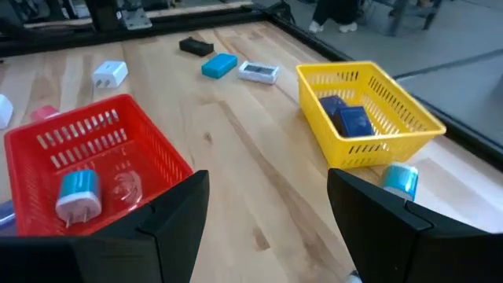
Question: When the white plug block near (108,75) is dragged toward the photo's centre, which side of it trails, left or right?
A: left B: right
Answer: A

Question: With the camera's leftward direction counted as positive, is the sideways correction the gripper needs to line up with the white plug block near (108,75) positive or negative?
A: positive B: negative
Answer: A

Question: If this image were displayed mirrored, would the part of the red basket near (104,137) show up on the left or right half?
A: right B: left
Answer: A

